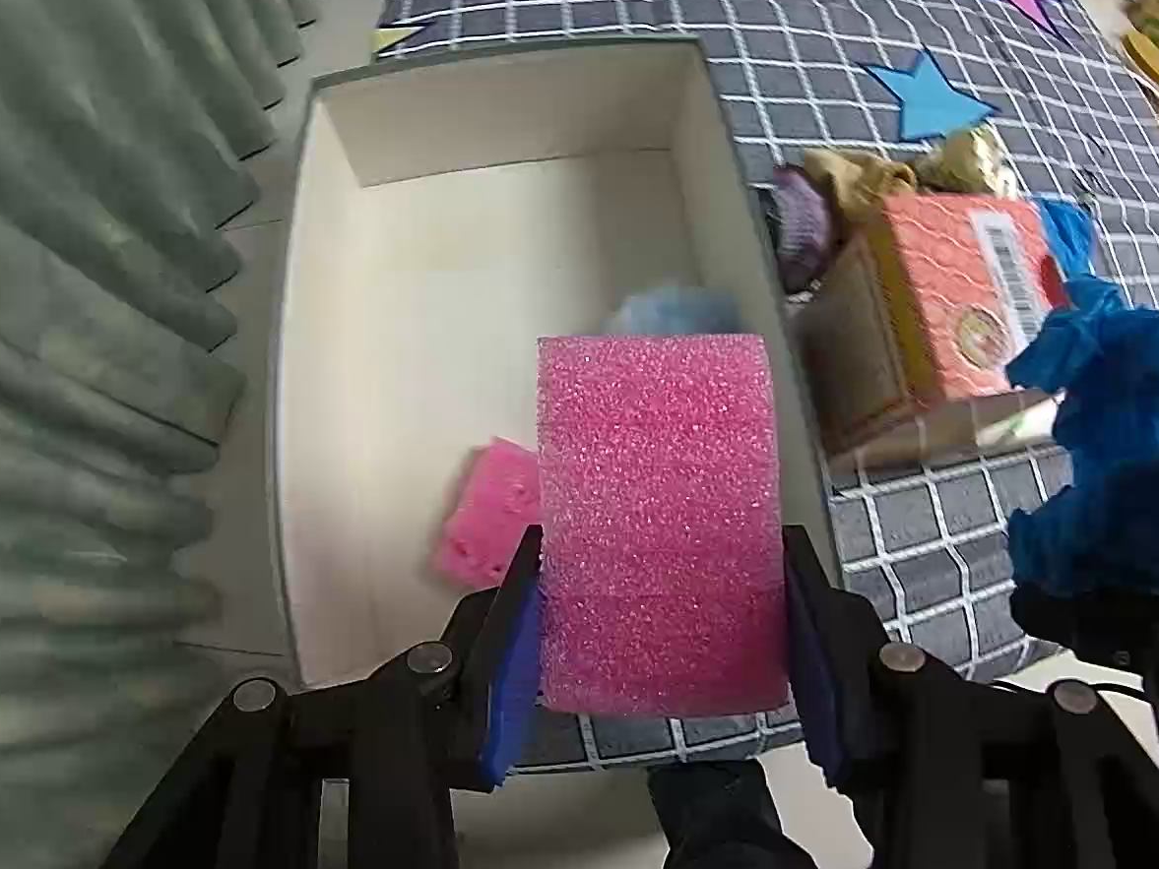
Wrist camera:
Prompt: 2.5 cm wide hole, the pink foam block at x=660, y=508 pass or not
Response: no

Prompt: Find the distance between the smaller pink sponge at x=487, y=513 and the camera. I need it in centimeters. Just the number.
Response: 25.6

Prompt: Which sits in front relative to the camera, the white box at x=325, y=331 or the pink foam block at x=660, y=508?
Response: pink foam block

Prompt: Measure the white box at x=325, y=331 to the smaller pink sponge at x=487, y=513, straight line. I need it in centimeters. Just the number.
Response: 11.5

